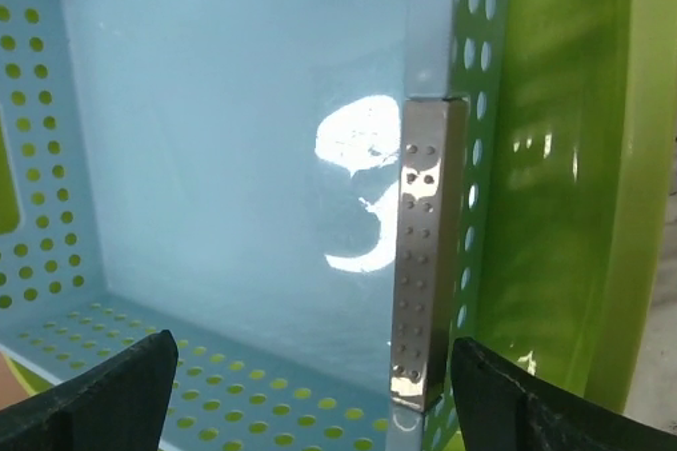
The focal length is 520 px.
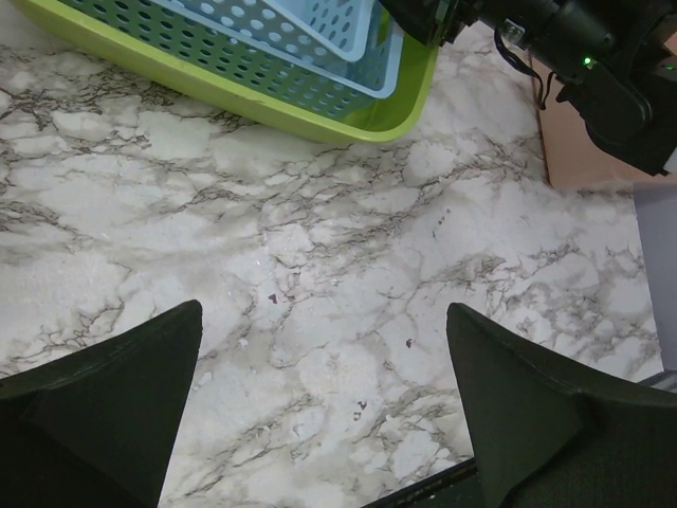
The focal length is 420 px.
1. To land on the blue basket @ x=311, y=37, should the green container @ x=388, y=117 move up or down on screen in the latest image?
up
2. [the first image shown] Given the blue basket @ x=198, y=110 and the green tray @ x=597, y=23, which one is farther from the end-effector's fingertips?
the blue basket
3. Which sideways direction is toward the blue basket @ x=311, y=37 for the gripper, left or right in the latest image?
left
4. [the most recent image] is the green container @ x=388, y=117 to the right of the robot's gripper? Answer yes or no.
yes
